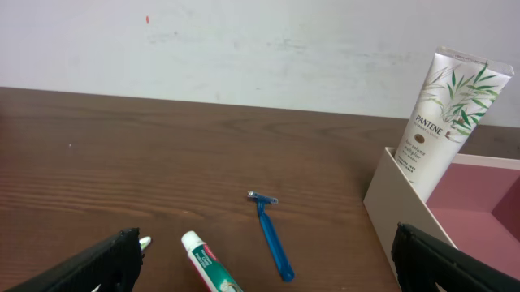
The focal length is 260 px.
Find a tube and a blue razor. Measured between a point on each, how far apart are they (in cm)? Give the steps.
Tube: at (466, 79), depth ≈ 23.2 cm
Blue razor: at (264, 199), depth ≈ 35.1 cm
Offset across the image ≈ 22.1 cm
Depth offset = 35.1 − 23.2 = 11.9 cm
Total distance = √(offset across the image² + depth offset²) = √(22.1² + 11.9²) = 25.1 cm
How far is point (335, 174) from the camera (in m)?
0.421
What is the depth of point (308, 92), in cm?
60.6
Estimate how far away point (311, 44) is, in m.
0.549
